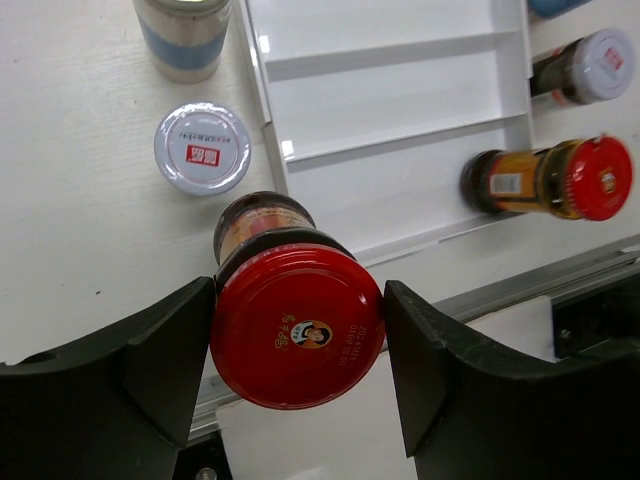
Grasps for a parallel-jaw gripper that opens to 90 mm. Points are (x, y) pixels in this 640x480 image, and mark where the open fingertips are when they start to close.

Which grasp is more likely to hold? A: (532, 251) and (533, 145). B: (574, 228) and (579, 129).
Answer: B

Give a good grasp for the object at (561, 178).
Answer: [[566, 231], [571, 127]]

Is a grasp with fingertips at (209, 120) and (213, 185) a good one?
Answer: No

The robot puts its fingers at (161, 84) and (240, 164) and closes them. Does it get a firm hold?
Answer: No

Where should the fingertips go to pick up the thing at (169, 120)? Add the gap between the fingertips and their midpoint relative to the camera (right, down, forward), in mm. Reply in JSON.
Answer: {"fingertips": [[142, 138], [259, 166]], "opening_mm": 82, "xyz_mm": [-78, -65, 280]}

